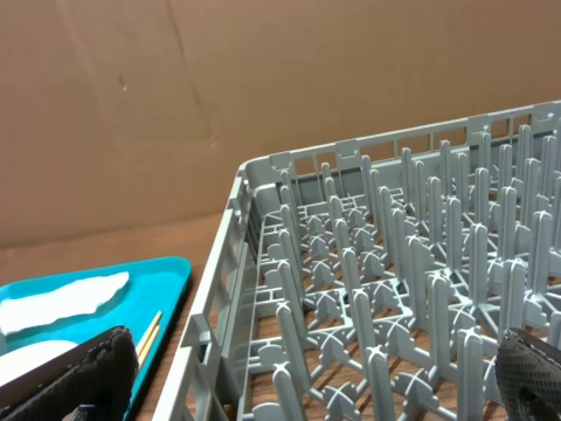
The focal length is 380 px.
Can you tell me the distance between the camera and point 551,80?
0.523 meters

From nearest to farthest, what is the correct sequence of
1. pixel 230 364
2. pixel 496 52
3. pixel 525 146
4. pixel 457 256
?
pixel 230 364 → pixel 457 256 → pixel 525 146 → pixel 496 52

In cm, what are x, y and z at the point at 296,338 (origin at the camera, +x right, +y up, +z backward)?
(1.2, -8.9, -26.5)

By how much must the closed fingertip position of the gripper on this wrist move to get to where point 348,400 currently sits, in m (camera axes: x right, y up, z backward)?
(0.038, -0.093, -0.156)

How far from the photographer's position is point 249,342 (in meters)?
0.334

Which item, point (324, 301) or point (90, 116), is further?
point (90, 116)

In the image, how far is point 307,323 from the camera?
363mm

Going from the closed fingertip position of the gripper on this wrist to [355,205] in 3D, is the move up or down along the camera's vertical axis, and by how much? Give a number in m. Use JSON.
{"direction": "up", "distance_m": 0.041}

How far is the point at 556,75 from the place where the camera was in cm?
51.9

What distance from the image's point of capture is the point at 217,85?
565 mm

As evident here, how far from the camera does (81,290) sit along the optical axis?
495 millimetres

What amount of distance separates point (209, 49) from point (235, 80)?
5.3 centimetres

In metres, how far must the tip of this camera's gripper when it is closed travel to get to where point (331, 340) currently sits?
0.223

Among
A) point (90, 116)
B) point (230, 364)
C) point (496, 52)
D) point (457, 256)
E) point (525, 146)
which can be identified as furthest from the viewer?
point (90, 116)

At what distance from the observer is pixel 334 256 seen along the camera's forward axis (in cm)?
41.8

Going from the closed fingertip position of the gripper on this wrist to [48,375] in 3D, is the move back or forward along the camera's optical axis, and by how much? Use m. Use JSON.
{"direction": "back", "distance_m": 0.023}

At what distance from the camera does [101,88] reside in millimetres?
579

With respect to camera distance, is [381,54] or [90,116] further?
[90,116]

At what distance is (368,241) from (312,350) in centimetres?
14.2

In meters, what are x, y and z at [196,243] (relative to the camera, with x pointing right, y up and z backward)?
(-0.122, -0.049, -0.574)

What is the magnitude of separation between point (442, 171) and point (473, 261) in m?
0.193

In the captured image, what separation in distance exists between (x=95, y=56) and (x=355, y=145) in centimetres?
39.0

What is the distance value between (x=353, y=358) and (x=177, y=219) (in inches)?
17.61

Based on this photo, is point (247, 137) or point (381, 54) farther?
point (247, 137)

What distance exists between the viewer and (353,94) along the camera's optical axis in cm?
55.5

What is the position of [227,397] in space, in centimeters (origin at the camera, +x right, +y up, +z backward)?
(-3.7, -13.2, -27.2)

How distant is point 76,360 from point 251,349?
0.268 m
